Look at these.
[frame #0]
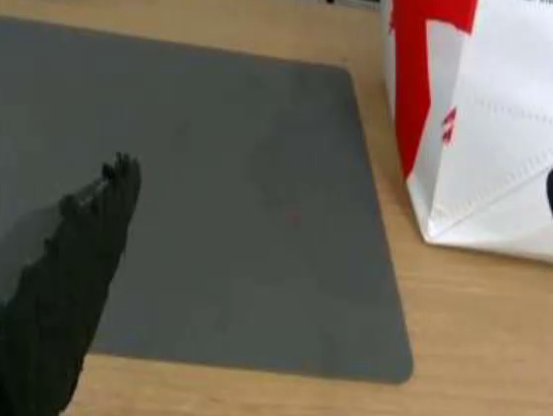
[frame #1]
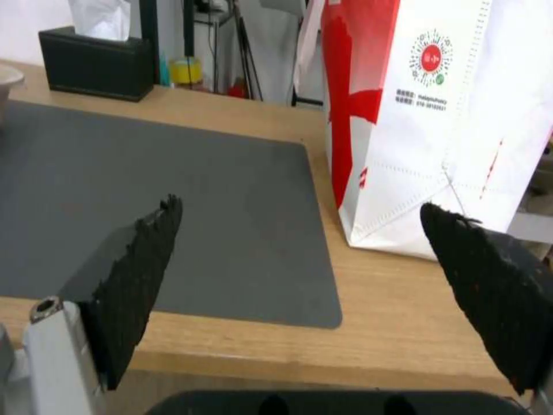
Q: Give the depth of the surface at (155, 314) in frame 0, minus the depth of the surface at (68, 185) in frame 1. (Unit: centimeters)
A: -8.1 centimetres
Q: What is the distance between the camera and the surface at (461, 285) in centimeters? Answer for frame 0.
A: ~37.6 centimetres
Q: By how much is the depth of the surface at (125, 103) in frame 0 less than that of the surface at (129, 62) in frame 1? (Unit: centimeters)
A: 13.5 centimetres
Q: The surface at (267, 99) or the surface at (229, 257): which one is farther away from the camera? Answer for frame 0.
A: the surface at (267, 99)
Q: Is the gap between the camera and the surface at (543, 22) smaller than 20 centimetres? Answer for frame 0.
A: no
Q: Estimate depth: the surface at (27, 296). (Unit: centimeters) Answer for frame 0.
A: ~8.2 centimetres
